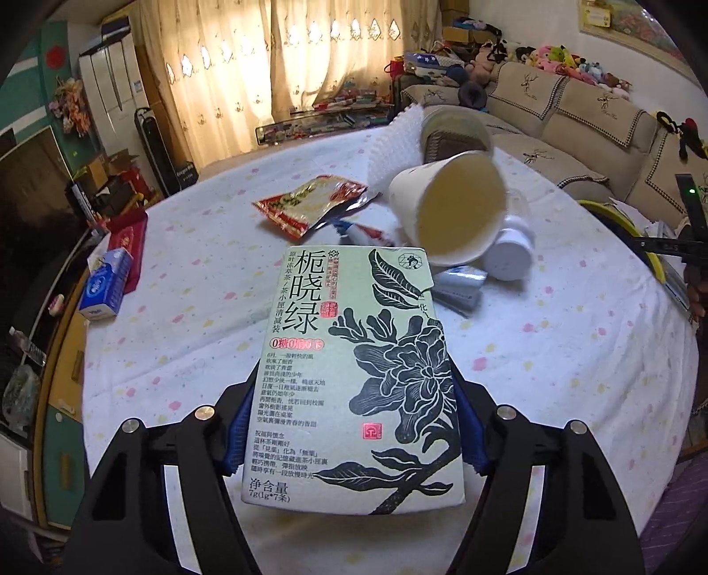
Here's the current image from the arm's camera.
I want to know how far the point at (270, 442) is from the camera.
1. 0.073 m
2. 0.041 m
1.

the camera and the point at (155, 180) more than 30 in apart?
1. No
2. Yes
2.

